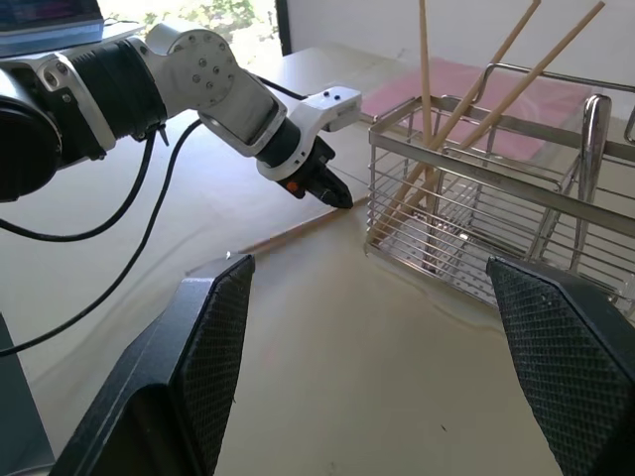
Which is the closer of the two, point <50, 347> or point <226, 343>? point <226, 343>
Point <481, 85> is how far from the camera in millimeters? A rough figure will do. 321
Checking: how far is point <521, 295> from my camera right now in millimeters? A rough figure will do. 85
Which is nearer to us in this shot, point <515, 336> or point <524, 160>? point <515, 336>
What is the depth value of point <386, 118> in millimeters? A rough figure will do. 295
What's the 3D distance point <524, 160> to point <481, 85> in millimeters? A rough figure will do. 218
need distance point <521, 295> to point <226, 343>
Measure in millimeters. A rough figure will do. 64
